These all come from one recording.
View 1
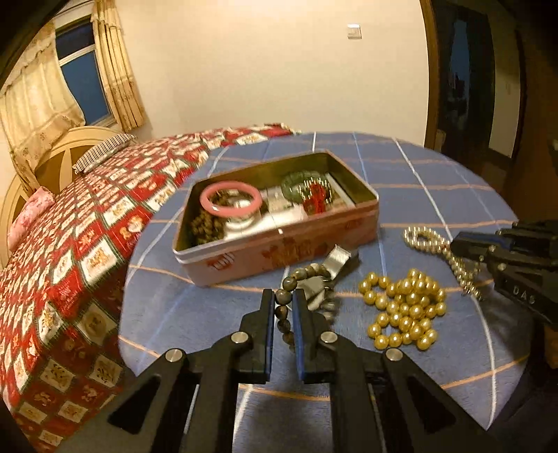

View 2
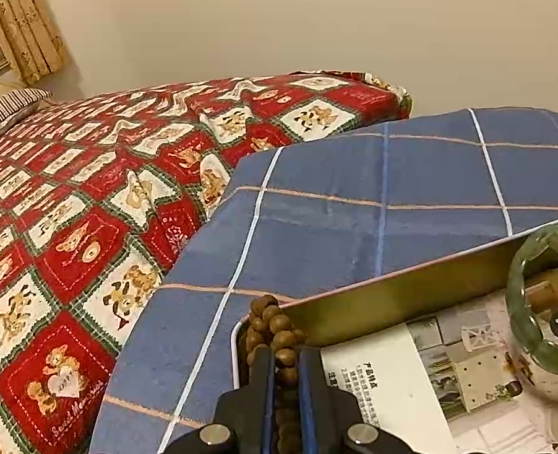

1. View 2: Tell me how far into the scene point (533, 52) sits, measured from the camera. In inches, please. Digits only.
37.5
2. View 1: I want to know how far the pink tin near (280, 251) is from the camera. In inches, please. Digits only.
7.6
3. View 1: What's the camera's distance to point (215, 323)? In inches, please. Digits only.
6.5
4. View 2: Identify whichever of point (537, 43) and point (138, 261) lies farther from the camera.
point (537, 43)
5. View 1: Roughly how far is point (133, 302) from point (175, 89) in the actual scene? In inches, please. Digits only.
99.2
